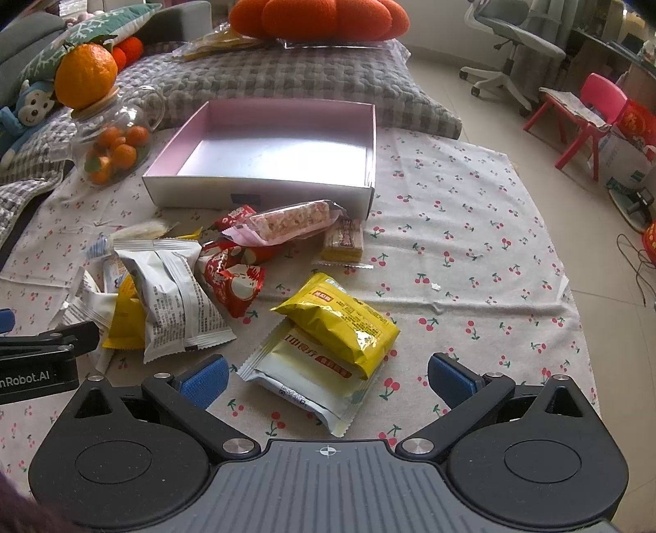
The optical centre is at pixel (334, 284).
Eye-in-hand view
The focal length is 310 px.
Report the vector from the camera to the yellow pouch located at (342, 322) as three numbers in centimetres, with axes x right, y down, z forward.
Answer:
(0.9, 2.7, 20.7)
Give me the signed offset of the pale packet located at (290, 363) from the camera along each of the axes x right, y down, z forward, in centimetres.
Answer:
(-2.7, 5.7, 20.8)
